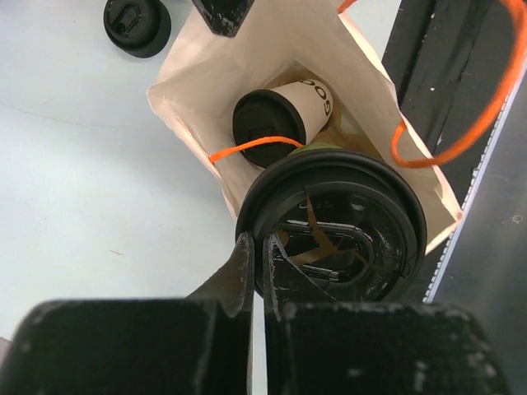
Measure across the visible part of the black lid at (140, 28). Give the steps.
True size ~ 8.9 cm
Opposite edges: (104, 28), (170, 28)
Size in the image = 170 - 104 = 66 px
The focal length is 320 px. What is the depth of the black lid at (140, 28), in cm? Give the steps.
Distance from the camera = focal length * true size / size in the image = 320 * 8.9 / 66 = 43.2 cm
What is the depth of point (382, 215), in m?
0.142
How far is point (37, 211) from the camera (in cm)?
56.0
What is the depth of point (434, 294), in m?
0.453
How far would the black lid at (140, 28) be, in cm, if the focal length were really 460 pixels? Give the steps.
Distance from the camera = focal length * true size / size in the image = 460 * 8.9 / 66 = 62.0 cm
